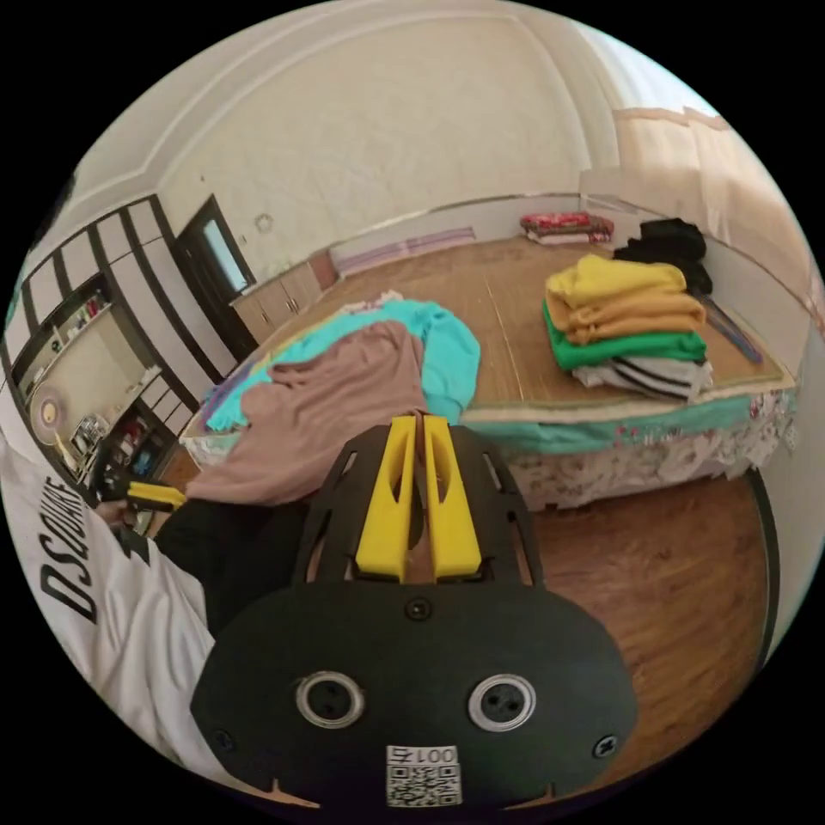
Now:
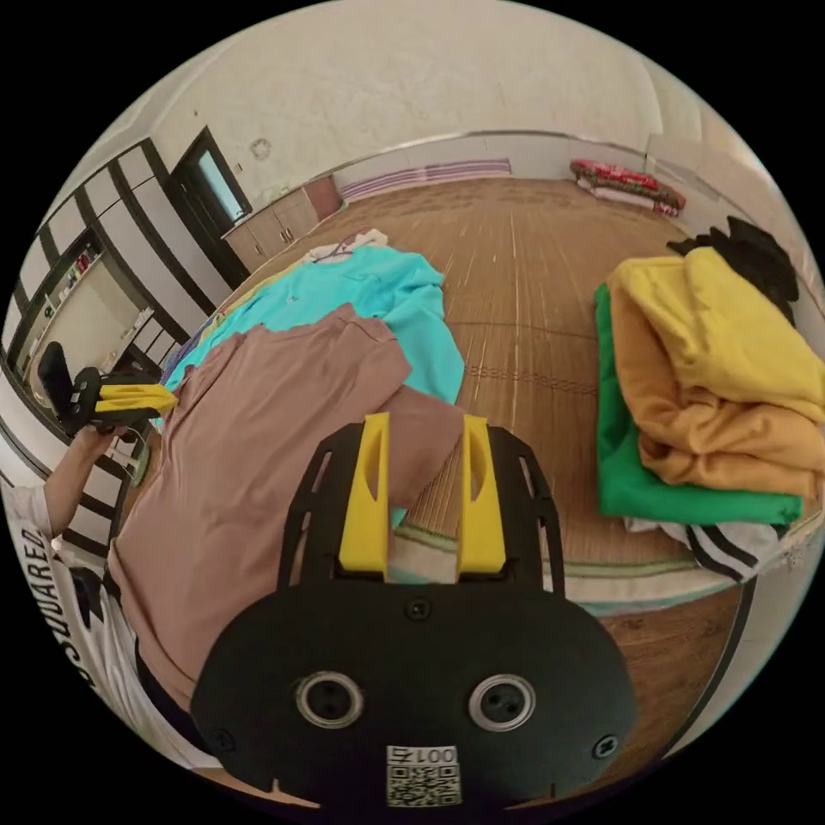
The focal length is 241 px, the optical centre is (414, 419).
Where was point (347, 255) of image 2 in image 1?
[377, 308]
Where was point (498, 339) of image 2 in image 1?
[494, 334]
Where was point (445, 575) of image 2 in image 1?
[505, 417]
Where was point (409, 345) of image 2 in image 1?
[451, 337]
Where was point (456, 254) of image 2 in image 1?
[454, 301]
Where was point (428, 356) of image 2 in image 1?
[463, 339]
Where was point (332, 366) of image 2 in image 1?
[412, 348]
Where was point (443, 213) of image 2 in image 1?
[433, 278]
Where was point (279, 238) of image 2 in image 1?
[286, 307]
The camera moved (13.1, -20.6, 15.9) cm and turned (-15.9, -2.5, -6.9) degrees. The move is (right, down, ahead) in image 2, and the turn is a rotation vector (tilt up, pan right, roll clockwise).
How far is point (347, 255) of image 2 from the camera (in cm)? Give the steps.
In image 1: (377, 308)
Lens distortion: too large to triangulate
Estimated depth ≈ 51.0 cm
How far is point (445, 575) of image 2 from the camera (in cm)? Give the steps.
In image 1: (505, 417)
Lens distortion: too large to triangulate
Estimated depth ≈ 17.1 cm
